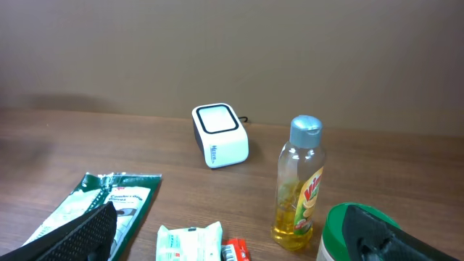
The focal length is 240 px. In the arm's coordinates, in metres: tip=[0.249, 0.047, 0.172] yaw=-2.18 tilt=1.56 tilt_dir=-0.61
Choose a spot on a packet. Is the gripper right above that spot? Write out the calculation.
Packet: at (191, 243)
Spot straight below the gripper: below the image
Gap right in the image ≈ -0.048 m
Gap up in the image ≈ 0.116 m
Image right, in the arm's axes = (cos(yaw), sin(yaw)) = (cos(-2.18), sin(-2.18)) = (-0.572, -0.820)
Image up, in the arm's axes = (-sin(yaw), cos(yaw)) = (0.820, -0.572)
Move = gap right × image right + gap up × image up = -0.048 × (-0.572, -0.820) + 0.116 × (0.820, -0.572) = (0.123, -0.027) m
New position = tip + move = (0.249, 0.047) + (0.123, -0.027) = (0.372, 0.020) m
Distance to move = √(0.123² + (-0.027)²) = 0.126 m
Lined up (within 0.02 m)? 0.126 ≥ 0.02, so no
